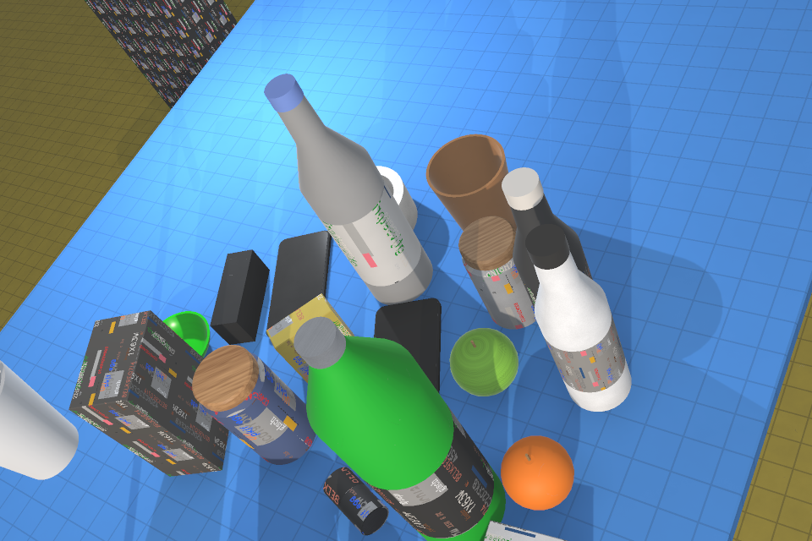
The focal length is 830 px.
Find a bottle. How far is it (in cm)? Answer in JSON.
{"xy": [397, 433], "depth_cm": 57.0}
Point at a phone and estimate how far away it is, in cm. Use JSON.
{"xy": [299, 274], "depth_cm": 99.9}
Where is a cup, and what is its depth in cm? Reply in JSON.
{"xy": [468, 175], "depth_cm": 92.4}
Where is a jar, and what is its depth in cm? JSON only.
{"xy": [496, 271], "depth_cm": 77.5}
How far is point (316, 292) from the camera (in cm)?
97.3
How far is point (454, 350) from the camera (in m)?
0.80
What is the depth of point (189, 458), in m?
0.86
